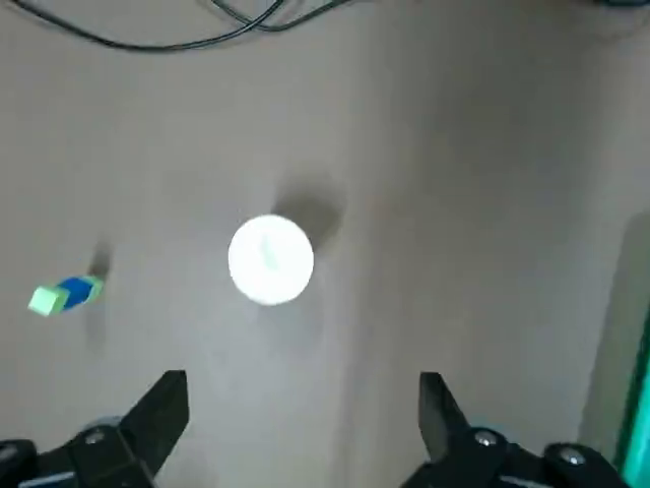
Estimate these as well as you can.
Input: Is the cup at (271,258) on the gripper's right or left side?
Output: Left, that's it.
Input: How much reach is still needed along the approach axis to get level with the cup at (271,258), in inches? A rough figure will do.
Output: About 7 inches.
